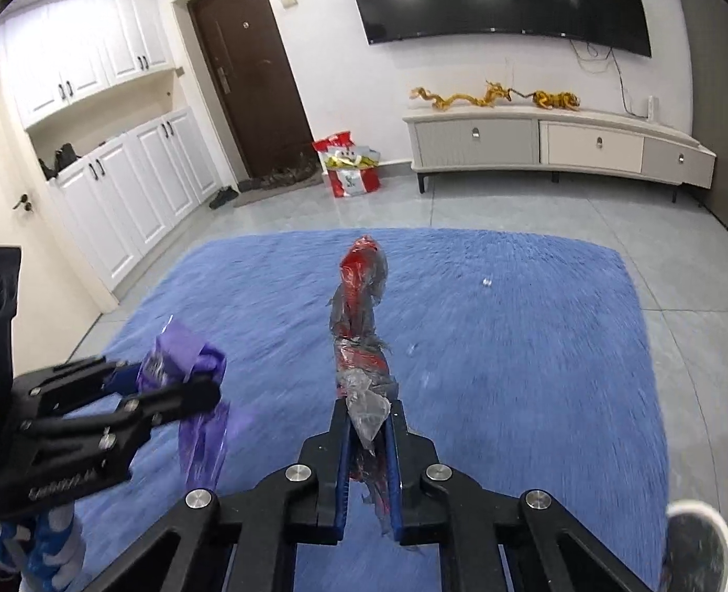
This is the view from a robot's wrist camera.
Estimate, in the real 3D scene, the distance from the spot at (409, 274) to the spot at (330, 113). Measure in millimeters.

1731 millimeters

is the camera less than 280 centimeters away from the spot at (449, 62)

Yep

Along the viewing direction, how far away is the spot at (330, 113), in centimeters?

164.9 centimeters

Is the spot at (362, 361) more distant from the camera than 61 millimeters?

Yep

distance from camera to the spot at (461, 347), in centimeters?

21.2 centimeters

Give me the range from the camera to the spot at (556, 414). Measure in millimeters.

155 millimeters

